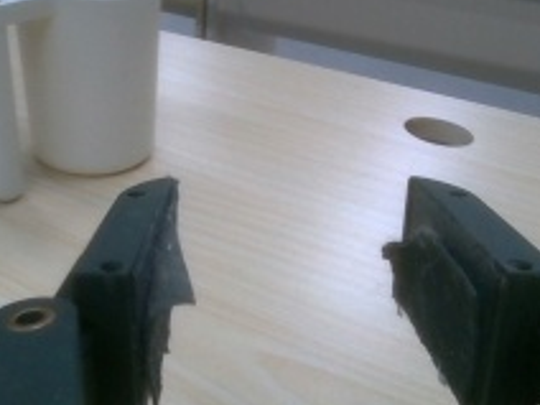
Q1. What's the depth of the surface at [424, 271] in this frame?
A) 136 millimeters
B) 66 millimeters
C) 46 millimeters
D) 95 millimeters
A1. D

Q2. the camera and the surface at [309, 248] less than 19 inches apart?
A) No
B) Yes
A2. B

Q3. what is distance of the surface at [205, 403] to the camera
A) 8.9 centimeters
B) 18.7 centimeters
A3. B

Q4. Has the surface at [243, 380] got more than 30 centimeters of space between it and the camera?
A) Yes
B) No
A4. B

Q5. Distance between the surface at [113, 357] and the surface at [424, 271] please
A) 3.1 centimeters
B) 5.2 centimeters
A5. B

